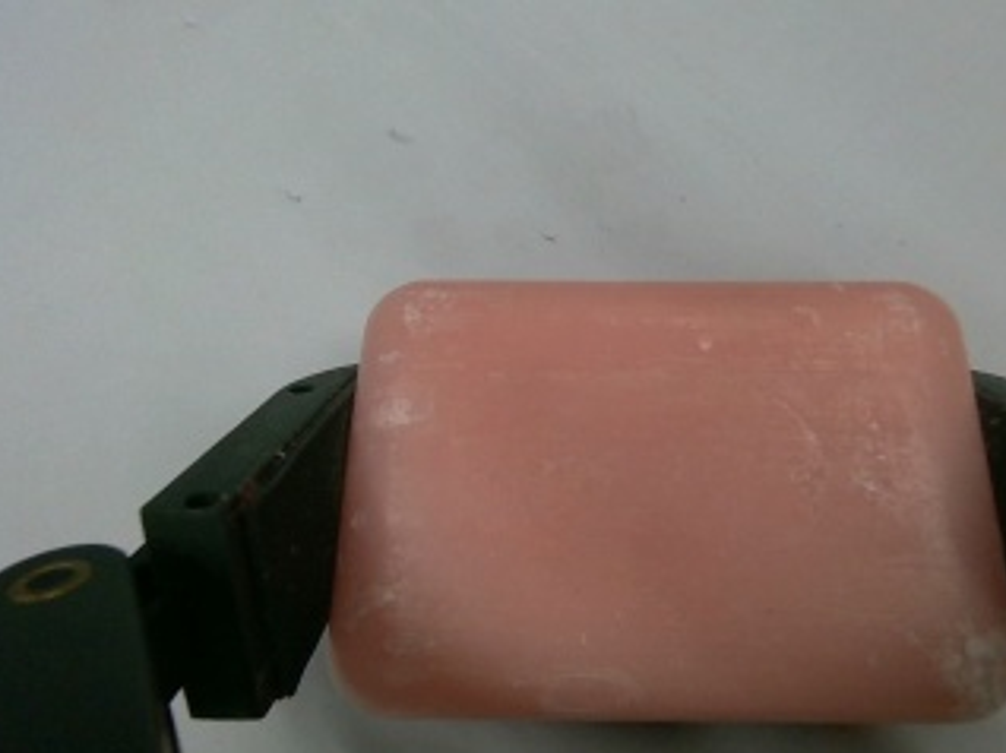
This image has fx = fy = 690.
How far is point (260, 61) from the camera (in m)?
0.139
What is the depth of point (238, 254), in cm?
12.3
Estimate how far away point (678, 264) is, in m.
0.124
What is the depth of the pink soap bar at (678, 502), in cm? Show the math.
Actual size ≈ 7.4 cm
Edges: (350, 499), (992, 505)
Size in the image = √((992 - 350)² + (505 - 499)²) = 642 px
Depth = focal length × actual size / size in the image = 690 × 7.4 / 642 = 8.0 cm
